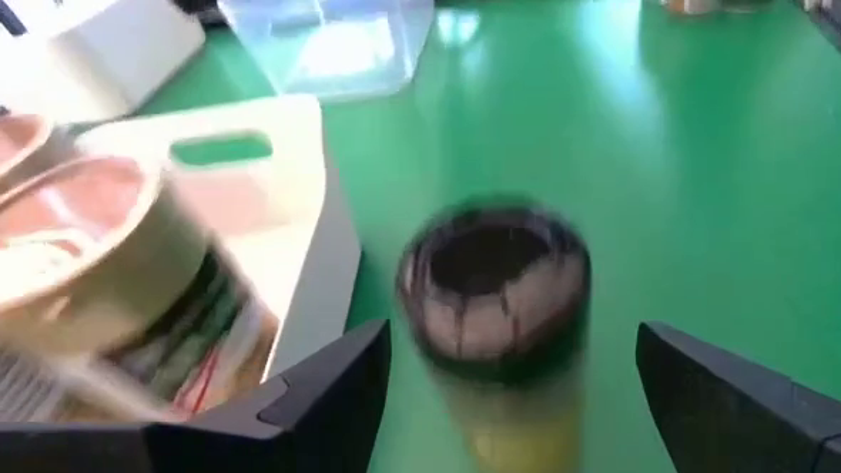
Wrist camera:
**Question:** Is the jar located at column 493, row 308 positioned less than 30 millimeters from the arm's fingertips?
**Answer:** yes

